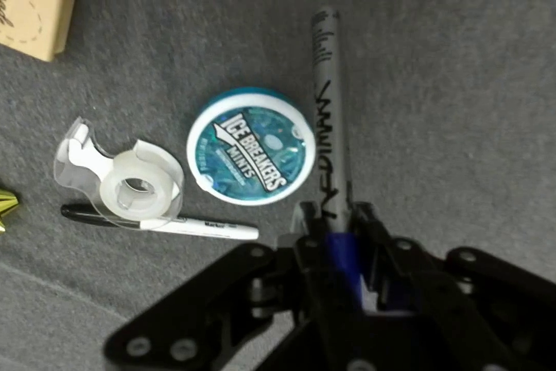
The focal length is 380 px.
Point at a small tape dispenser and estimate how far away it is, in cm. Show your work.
Location: (129, 182)
Edges: (55, 155), (181, 202)
Span in pixels = √((181 − 55)² + (202 − 155)²) = 134 px
Physical span ≈ 8.4 cm
Distance from the camera = focal length × physical span ÷ span in pixels = 380 × 8.4 ÷ 134 = 23.8 cm
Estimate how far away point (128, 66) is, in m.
0.213
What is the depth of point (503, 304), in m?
0.108
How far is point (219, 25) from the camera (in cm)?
20.3
